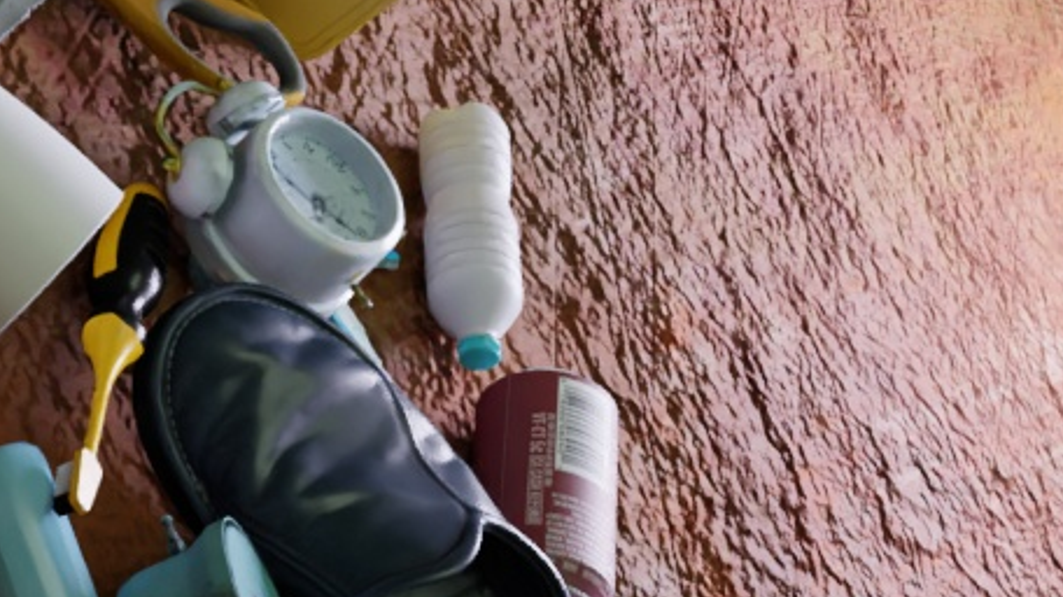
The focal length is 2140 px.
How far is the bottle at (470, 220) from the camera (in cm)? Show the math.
Opposite edges: (459, 104), (482, 372)
Real size across the view ≈ 12.5 cm
Size in pixels = √((482 − 459)² + (372 − 104)²) = 269 px
Distance from the camera = focal length × real size ÷ size in pixels = 2140 × 12.5 ÷ 269 = 99.4 cm
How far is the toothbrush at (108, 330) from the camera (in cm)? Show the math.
Opposite edges: (143, 183), (85, 512)
Real size across the view ≈ 12.4 cm
Size in pixels = √((143 − 85)² + (512 − 183)²) = 334 px
Distance from the camera = focal length × real size ÷ size in pixels = 2140 × 12.4 ÷ 334 = 79.4 cm
